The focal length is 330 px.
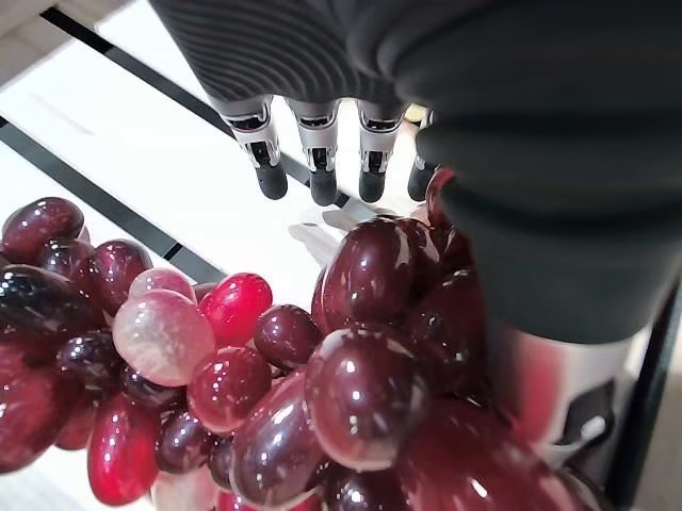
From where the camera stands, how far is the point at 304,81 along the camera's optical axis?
7.4 centimetres

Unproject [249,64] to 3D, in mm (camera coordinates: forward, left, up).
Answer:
(72, 21, 46)

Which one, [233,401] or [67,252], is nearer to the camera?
[233,401]

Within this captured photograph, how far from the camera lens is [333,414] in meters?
0.062

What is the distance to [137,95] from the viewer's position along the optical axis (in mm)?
203

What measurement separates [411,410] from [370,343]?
0.015 m

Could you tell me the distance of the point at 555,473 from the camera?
0.215 feet

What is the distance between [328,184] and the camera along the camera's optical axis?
159 millimetres

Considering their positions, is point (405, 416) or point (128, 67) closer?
point (405, 416)

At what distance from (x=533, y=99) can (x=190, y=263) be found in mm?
169

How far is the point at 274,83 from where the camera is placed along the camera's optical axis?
0.077 metres

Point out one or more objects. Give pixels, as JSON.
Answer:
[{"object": "grapes", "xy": [266, 362]}]

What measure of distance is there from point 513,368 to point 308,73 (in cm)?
7.6

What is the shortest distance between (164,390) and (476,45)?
0.337 ft

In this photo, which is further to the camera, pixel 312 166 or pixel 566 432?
pixel 312 166

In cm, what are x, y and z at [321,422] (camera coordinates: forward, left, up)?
(6.5, 0.5, -2.8)

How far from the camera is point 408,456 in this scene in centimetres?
6.7

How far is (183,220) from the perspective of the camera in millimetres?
183
